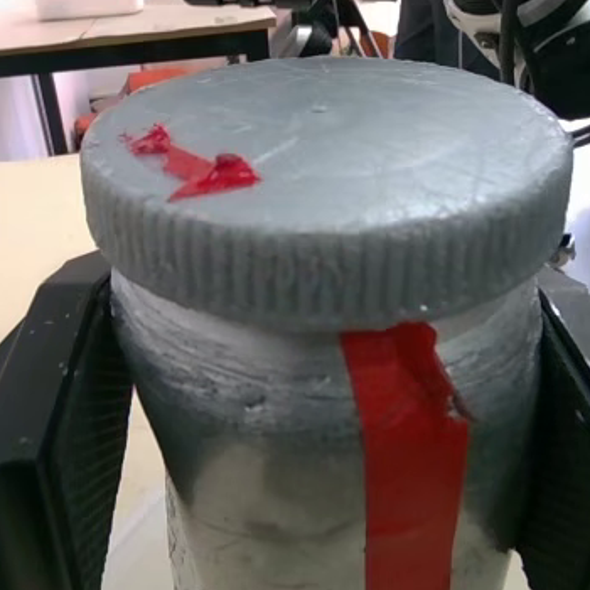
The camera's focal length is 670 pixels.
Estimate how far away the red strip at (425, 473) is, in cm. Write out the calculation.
True size ≈ 1.0 cm
Opposite edges: (365, 479), (464, 470)
Apparent size = √((464 - 365)² + (479 - 470)²) = 99 px
Distance = focal length × true size / apparent size = 670 × 1.0 / 99 = 6.8 cm
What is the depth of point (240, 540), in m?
0.07
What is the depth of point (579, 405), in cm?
6.5
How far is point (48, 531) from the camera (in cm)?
6.4
